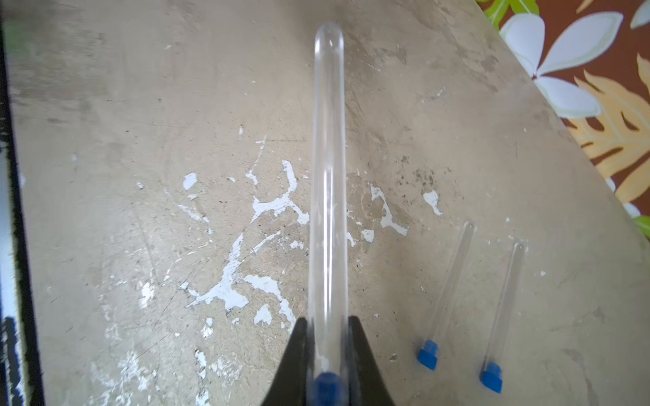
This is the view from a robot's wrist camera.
| the point at <491, 237> depth | 28.4 cm |
| the point at <415, 321> depth | 23.1 cm |
| the point at <238, 203> depth | 23.0 cm |
| the point at <477, 342> depth | 23.9 cm |
| the point at <208, 34> depth | 28.5 cm |
